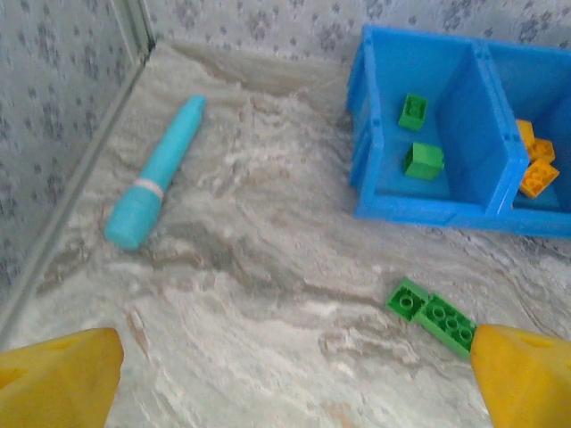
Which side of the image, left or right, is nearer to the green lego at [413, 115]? Right
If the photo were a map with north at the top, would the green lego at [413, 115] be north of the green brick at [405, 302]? Yes
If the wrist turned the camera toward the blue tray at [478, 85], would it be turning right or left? Right
